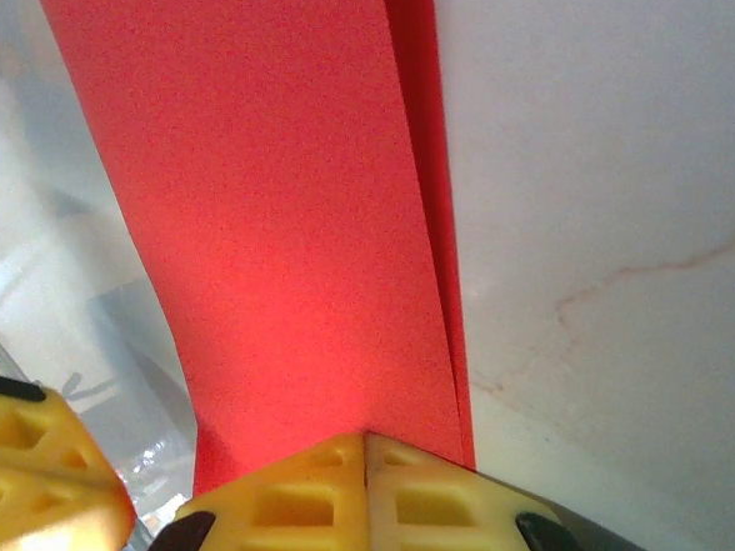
Operator: From where the camera sits, does the spot at [610, 509] lie nearer than the spot at [271, 236]?
A) Yes B) No
Robot: A)
Operator: I want to know how far the spot at [138, 149] is from the camera.
A) 0.113 m B) 0.068 m C) 0.187 m
Robot: A)
Operator: Which is further into the scene, the spot at [31, 417] or the spot at [286, 305]?
A) the spot at [31, 417] B) the spot at [286, 305]
Robot: A)
Operator: How far into the scene is the spot at [350, 233], counting from the camera?
A) 0.073 m B) 0.122 m C) 0.204 m D) 0.044 m
Robot: A)
Operator: Estimate depth: the spot at [26, 496].
A) 0.180 m B) 0.101 m C) 0.319 m
Robot: B)
